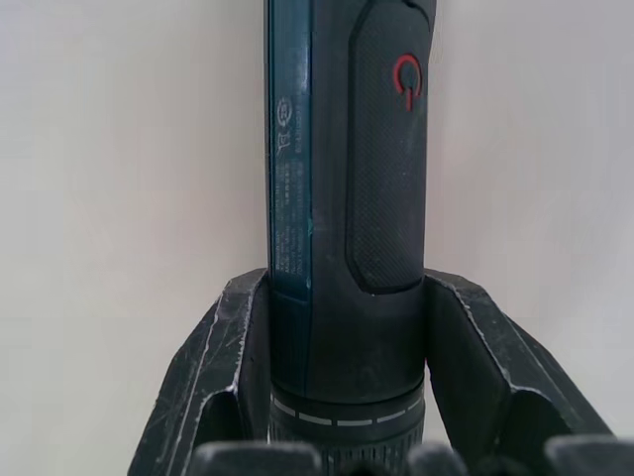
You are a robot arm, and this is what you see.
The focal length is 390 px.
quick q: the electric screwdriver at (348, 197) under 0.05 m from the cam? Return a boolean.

False

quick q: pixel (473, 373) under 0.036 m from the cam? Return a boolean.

False

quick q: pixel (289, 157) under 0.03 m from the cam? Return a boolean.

False

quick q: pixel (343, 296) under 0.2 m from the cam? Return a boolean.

True

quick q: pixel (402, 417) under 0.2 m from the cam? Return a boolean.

True

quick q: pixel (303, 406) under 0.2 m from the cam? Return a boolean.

True

